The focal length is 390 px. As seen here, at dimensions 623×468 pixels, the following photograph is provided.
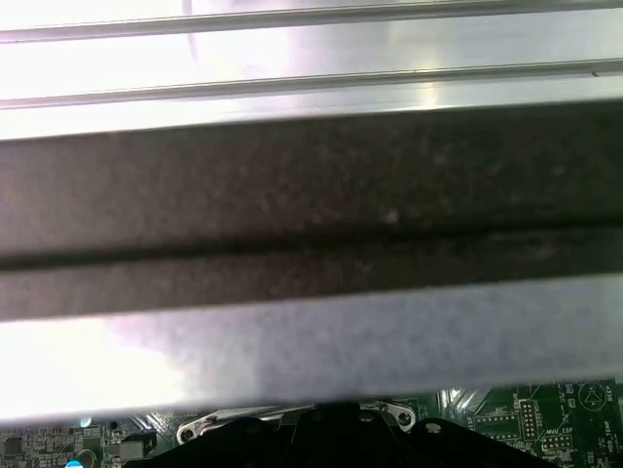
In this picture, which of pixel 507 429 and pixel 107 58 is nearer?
pixel 507 429

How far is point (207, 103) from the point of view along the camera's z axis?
0.682 feet

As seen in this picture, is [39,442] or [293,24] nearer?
[39,442]

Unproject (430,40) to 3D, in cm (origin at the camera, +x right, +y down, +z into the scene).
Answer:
(6.6, -11.0, 21.3)

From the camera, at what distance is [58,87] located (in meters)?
0.206

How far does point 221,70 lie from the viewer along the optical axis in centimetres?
20.8

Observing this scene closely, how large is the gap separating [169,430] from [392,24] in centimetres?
23.3

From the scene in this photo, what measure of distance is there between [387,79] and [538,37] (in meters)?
0.088

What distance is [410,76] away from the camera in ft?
0.695

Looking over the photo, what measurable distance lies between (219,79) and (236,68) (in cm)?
1.1

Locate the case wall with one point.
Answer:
(311, 214)

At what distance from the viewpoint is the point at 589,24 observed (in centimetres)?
21.3

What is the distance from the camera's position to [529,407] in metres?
0.168

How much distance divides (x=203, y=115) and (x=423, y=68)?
0.123 meters

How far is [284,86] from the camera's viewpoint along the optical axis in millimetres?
210

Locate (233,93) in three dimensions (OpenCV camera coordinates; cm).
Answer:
(-4.3, -7.9, 20.9)

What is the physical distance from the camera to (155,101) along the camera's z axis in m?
0.207
